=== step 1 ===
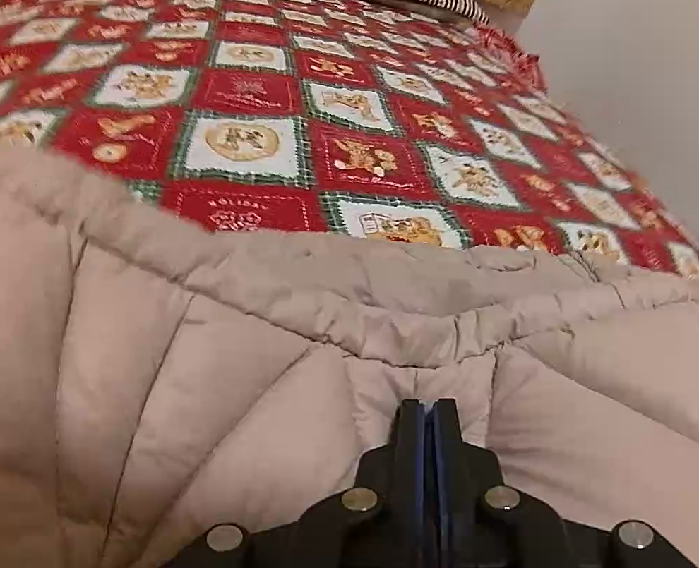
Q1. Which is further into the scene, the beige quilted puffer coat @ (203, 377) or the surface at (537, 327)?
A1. the surface at (537, 327)

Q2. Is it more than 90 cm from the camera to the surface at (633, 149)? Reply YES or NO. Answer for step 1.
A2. YES

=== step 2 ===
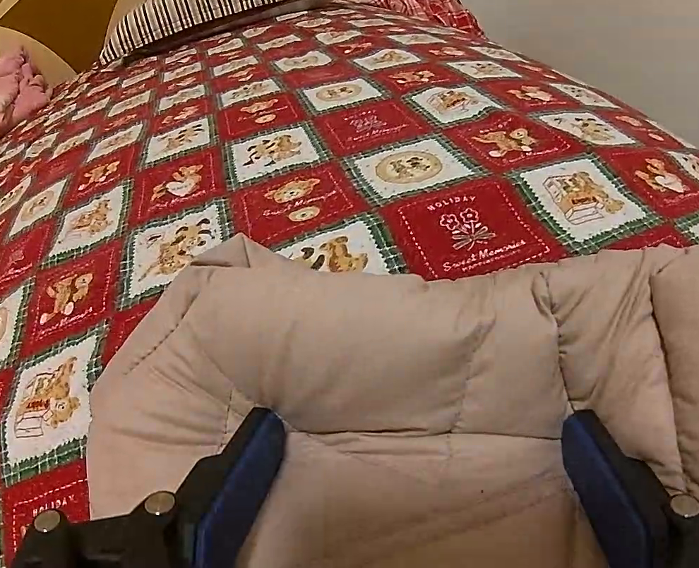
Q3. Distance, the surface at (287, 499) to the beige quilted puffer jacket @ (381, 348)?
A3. 5 cm

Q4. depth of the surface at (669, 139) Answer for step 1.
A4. 113 cm

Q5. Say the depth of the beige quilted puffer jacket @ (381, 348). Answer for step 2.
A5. 11 cm

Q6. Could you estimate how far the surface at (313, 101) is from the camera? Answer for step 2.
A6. 44 cm

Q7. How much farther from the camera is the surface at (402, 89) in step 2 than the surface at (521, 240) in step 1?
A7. 16 cm

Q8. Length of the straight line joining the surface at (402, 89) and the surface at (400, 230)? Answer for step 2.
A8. 24 cm

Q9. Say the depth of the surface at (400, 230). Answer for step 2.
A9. 26 cm

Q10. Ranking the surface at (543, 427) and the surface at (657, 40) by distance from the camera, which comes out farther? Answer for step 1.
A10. the surface at (657, 40)

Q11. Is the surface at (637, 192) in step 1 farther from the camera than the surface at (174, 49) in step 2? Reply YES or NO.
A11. NO

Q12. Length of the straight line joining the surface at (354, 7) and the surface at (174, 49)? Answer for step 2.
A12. 44 cm

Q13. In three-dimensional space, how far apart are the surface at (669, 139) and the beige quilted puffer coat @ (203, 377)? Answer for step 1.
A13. 158 cm

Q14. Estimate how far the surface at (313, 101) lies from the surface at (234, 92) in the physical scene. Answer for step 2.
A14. 14 cm

